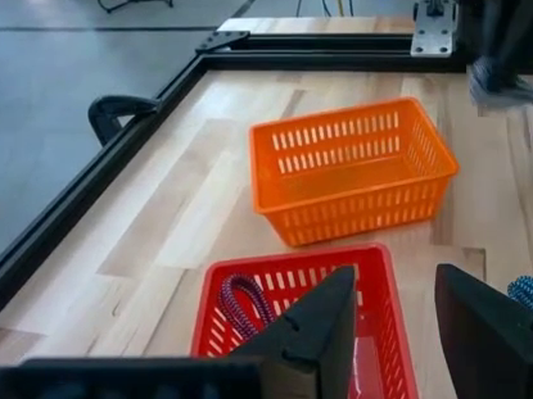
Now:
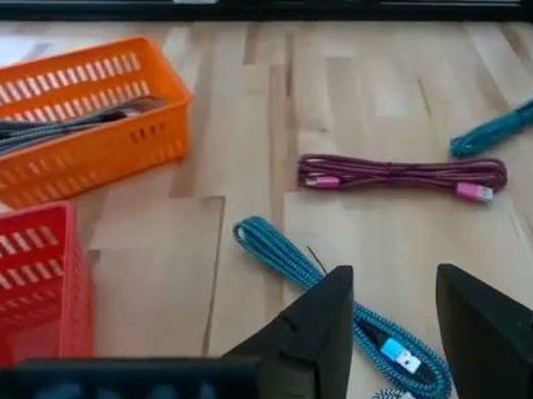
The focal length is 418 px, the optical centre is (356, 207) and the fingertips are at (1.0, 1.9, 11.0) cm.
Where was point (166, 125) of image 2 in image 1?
[434, 187]
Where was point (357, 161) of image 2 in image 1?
out of view
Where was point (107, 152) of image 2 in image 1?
[381, 204]
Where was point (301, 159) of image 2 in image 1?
out of view
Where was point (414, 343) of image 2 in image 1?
out of view
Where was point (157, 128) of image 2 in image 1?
[426, 189]
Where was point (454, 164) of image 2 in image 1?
out of view
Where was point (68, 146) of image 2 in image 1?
[355, 198]
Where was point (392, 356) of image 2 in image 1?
out of view
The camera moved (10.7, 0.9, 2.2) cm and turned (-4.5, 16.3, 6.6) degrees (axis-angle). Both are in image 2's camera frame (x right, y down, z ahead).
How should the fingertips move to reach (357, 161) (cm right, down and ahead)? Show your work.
Same point in image 1: out of view, so can't triangulate
Estimated depth ≈ 32.5 cm
Right of the camera = (x - centre x) * depth / focal length = (357 - 356) * 32.5 / 418 = 0.1 cm
Down from the camera = (y - centre y) * depth / focal length = (161 - 207) * 32.5 / 418 = -3.6 cm
From the fingertips = (right, down, depth) - fingertips = (0.1, -3.6, 32.5) - (1.0, 1.9, 11.0) = (-0.9, -5.5, 21.5) cm
Is that point where the fingertips would close? no
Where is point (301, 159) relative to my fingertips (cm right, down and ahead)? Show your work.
Same point in image 1: out of view, so can't triangulate
Estimated depth ≈ 32.0 cm
Right of the camera = (x - centre x) * depth / focal length = (301 - 356) * 32.0 / 418 = -4.2 cm
Down from the camera = (y - centre y) * depth / focal length = (159 - 207) * 32.0 / 418 = -3.7 cm
From the fingertips = (right, down, depth) - fingertips = (-4.2, -3.7, 32.0) - (1.0, 1.9, 11.0) = (-5.2, -5.6, 21.0) cm
Is that point where the fingertips would close? no
